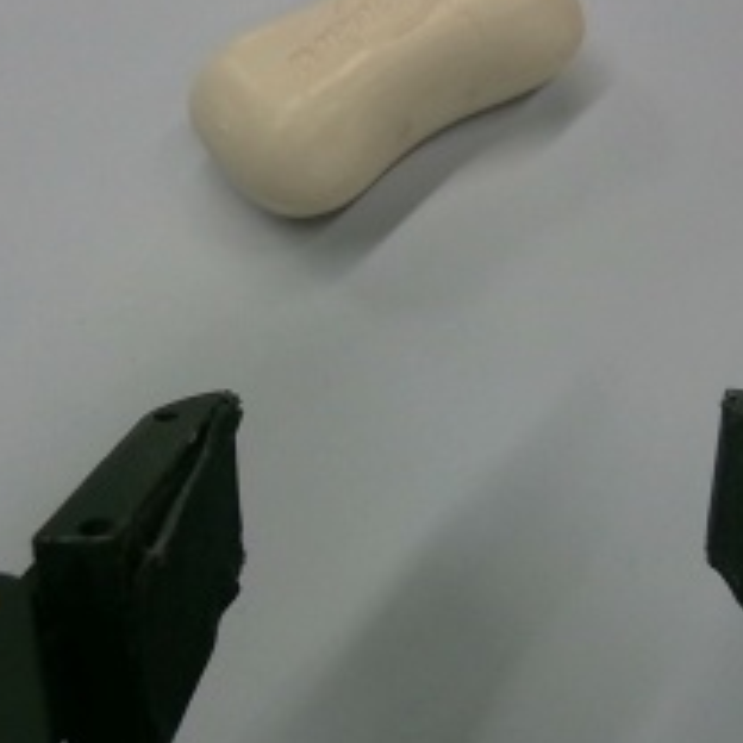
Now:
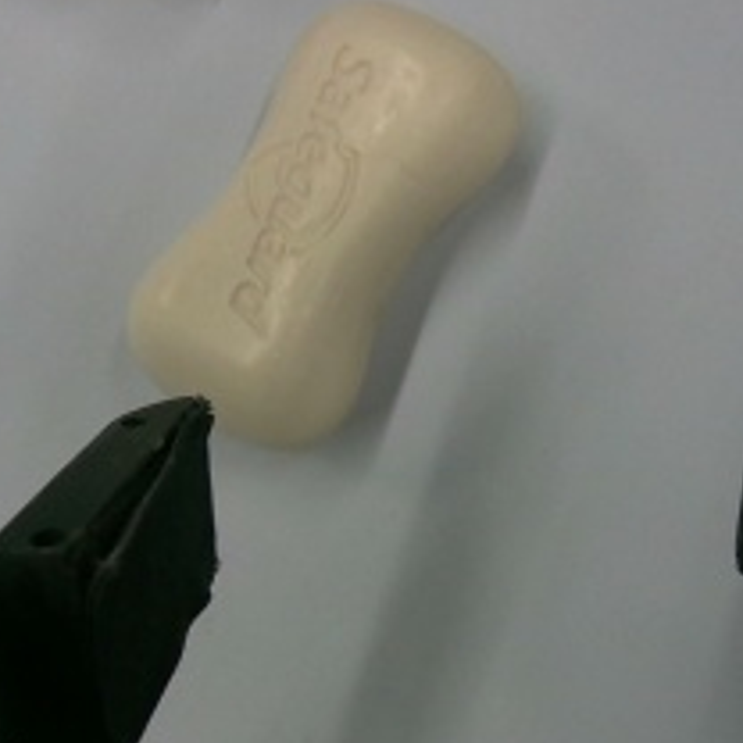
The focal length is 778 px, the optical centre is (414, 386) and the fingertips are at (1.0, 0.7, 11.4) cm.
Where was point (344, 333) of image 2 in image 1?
[370, 124]
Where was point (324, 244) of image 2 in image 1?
[383, 47]
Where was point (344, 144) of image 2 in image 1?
out of view
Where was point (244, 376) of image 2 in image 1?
[273, 120]
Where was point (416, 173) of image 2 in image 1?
[479, 26]
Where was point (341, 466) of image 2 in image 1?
[317, 268]
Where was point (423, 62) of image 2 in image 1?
out of view
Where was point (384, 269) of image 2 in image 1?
[423, 93]
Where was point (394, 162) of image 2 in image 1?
[465, 13]
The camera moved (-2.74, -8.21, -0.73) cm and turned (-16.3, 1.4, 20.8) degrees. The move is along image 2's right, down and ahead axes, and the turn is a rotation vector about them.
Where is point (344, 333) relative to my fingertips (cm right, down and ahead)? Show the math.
In image 1: (370, 124)
Lens distortion: small
With the camera's turn undone = (370, 124) rotated by (16.3, -1.4, -20.8) degrees = (195, -109)
Disparity in y = -109 - 333 = -442 px
Pixels from centre = -109 - 386 = -495 px
Depth = (focal length * move down - pixels from centre * move ahead) / disparity = (778 * (-8.21) - (-495) * (-0.73)) / (-442) = (-6387.38 - 361.35) / (-442) = -6748.73 / (-442) = 15.3 cm
Right of the camera = (x - centre x) * depth / focal length = (344 - 414) * 15.3 / 778 = -1.4 cm
Down from the camera = (y - centre y) * depth / focal length = (333 - 386) * 15.3 / 778 = -1.0 cm
Offset = (right, down, depth) - fingertips = (-1.4, -1.0, 15.3) - (1.0, 0.7, 11.4) = (-2.4, -1.7, 3.9) cm
Between the fingers? no
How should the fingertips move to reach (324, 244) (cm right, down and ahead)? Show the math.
In image 1: (383, 47)
Lens distortion: small
With the camera's turn undone = (383, 47) rotated by (16.3, -1.4, -20.8) degrees = (171, -213)
Disparity in y = -213 - 244 = -457 px
Pixels from centre = -213 - 386 = -599 px
Depth = (focal length * move down - pixels from centre * move ahead) / disparity = (778 * (-8.21) - (-599) * (-0.73)) / (-457) = (-6387.38 - 437.27) / (-457) = -6824.65 / (-457) = 14.9 cm
Right of the camera = (x - centre x) * depth / focal length = (324 - 414) * 14.9 / 778 = -1.7 cm
Down from the camera = (y - centre y) * depth / focal length = (244 - 386) * 14.9 / 778 = -2.7 cm
Offset = (right, down, depth) - fingertips = (-1.7, -2.7, 14.9) - (1.0, 0.7, 11.4) = (-2.7, -3.4, 3.5) cm
Between the fingers? no
